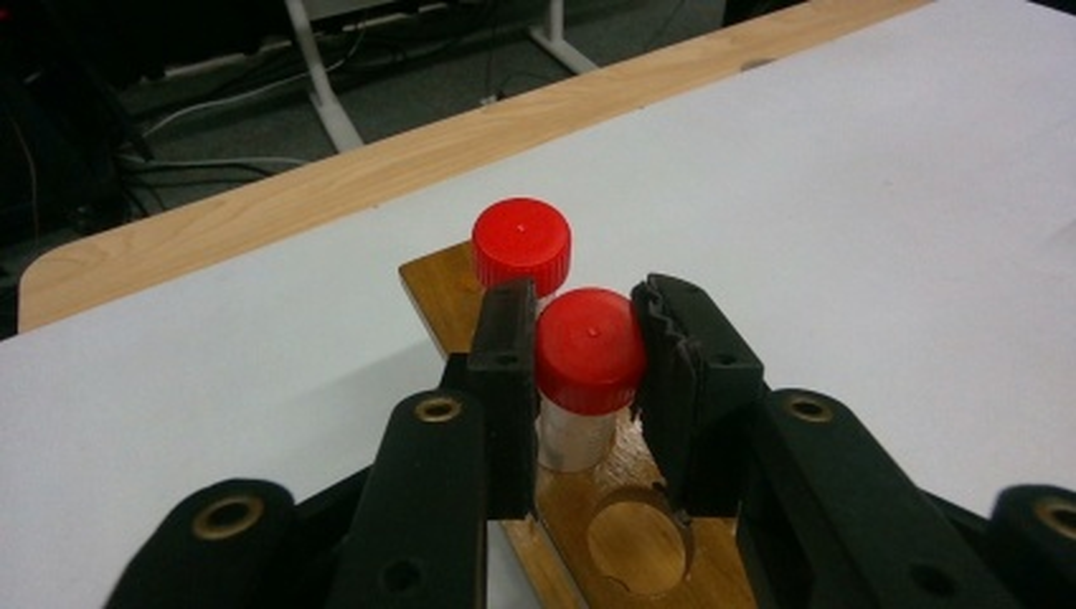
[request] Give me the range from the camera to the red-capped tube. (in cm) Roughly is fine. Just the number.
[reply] 10
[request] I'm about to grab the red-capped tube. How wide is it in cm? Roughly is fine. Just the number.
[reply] 2
